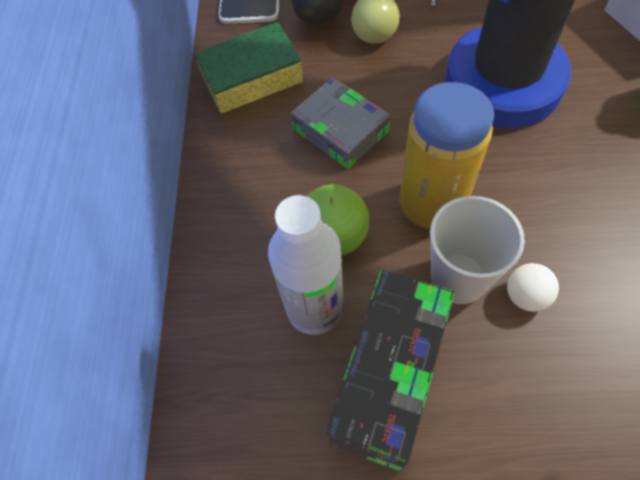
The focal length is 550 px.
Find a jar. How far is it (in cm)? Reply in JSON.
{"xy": [444, 149], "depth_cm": 43.5}
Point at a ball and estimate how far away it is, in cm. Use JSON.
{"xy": [375, 20], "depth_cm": 62.9}
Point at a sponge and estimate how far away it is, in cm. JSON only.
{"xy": [249, 67], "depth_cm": 61.6}
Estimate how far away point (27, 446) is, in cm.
29.5
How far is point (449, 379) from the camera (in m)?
0.481
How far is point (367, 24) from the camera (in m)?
0.633
